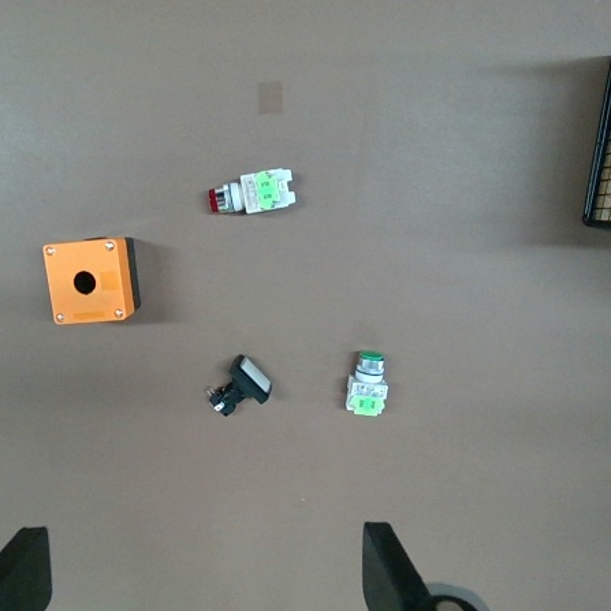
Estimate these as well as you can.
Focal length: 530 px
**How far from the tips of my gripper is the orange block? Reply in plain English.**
It's 38.9cm.

